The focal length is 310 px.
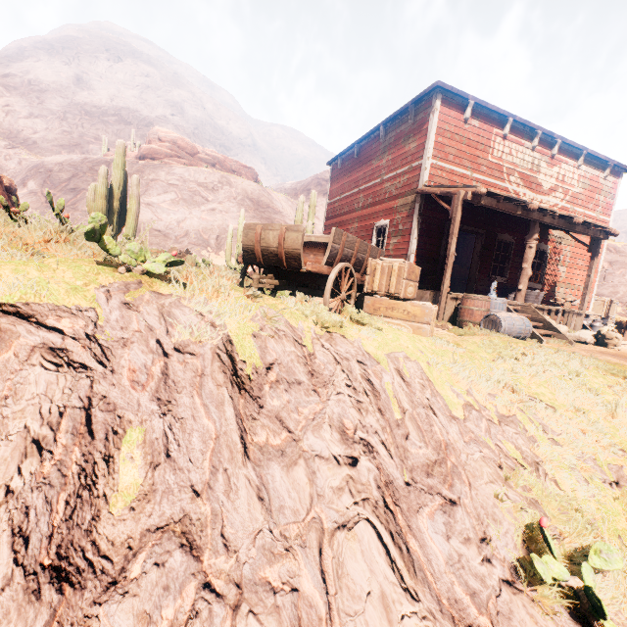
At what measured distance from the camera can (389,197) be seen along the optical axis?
11641mm

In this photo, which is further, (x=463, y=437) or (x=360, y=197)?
(x=360, y=197)

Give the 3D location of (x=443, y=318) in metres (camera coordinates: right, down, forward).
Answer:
(3.59, 0.15, 8.66)

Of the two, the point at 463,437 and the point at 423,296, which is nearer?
the point at 463,437

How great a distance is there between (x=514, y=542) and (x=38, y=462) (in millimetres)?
2962

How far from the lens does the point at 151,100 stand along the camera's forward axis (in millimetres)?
74125

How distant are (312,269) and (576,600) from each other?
13.2 ft

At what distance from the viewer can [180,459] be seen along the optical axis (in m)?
1.55

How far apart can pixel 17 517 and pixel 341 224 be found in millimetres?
15229

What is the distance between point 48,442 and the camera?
1268mm

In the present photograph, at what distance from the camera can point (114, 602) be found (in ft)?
3.75

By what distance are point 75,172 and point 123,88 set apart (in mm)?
53473

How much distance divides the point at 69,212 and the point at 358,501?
4407 cm

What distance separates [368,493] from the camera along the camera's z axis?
6.67ft

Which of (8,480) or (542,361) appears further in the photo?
(542,361)

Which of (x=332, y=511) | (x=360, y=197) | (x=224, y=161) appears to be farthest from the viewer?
(x=224, y=161)

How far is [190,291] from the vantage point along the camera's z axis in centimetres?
244

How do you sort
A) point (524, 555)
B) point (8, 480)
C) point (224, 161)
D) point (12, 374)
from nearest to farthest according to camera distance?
point (8, 480) → point (12, 374) → point (524, 555) → point (224, 161)

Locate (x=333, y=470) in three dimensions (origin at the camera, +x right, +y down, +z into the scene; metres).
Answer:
(0.13, 1.04, 2.06)

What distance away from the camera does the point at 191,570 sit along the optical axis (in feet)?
4.31

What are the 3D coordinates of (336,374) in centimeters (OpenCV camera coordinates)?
(20, 53, 269)

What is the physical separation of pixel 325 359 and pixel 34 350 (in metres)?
1.96

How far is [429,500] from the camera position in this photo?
7.60 ft
